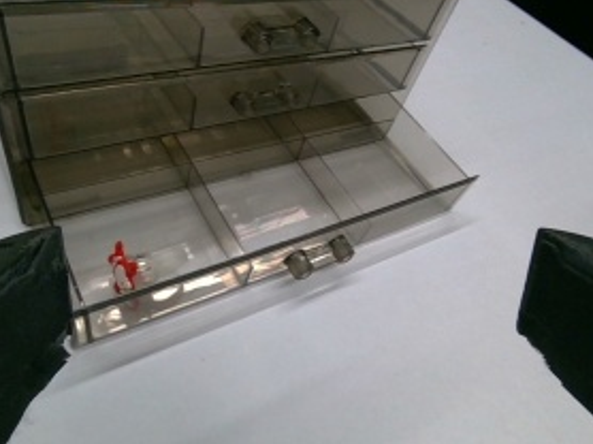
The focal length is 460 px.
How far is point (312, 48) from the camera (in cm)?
21.9
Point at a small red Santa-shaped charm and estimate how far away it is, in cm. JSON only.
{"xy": [124, 265], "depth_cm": 18.5}
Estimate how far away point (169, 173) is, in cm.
24.7
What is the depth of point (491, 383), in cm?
21.7
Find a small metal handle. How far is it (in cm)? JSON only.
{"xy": [269, 37], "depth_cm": 19.3}
